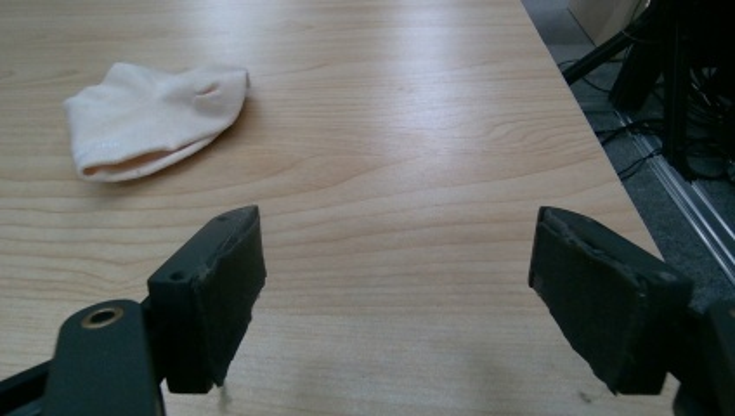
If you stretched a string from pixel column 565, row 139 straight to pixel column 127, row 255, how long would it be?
21.0 cm

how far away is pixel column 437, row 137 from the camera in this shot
19.6 cm

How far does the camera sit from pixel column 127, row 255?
15.6 cm

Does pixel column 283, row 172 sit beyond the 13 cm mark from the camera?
yep

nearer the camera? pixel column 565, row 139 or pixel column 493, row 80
pixel column 565, row 139

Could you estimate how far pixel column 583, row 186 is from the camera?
16.7 cm

